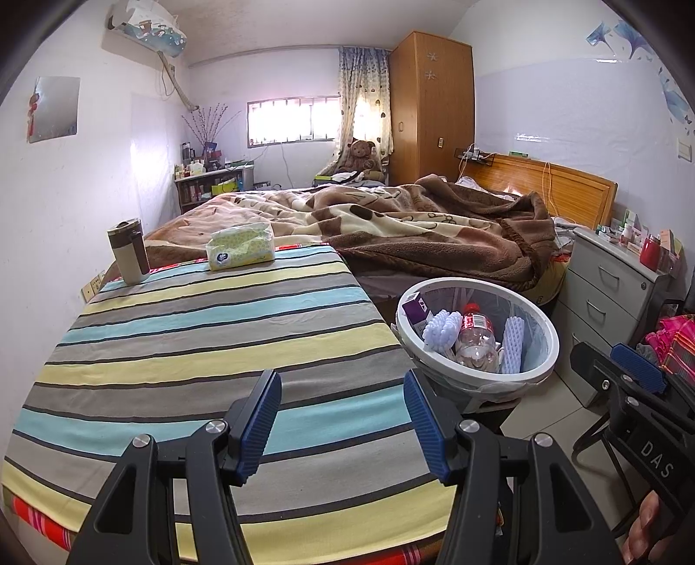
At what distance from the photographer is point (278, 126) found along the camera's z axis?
2204 millimetres

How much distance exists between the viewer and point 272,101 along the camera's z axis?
2.039 m

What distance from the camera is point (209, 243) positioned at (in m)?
0.480

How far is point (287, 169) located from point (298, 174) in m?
0.128

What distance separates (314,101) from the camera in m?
2.115

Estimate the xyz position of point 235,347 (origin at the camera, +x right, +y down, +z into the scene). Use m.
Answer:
(-0.127, 0.049, 0.291)

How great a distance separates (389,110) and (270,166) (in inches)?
52.51

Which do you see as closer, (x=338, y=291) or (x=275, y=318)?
(x=275, y=318)

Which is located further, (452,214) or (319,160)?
(319,160)

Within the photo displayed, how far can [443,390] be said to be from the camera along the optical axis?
0.870 ft

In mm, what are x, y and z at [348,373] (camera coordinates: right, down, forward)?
(4, 67, 260)

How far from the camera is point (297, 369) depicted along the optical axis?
264 mm

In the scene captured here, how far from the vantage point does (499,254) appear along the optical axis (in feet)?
2.309

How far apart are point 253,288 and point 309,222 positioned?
1.912ft

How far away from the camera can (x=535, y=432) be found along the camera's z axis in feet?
2.064

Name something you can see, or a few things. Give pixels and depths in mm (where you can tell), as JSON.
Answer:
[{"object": "tissue pack", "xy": [241, 247], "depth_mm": 484}, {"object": "travel mug", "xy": [129, 251], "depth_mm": 397}, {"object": "striped table", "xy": [196, 339], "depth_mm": 300}, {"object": "white trash bin", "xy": [545, 339], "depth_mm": 294}, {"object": "clear plastic bottle", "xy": [476, 341]}, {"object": "brown blanket", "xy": [435, 235], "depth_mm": 801}]

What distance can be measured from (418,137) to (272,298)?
6.576 ft

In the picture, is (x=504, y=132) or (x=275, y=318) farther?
(x=504, y=132)
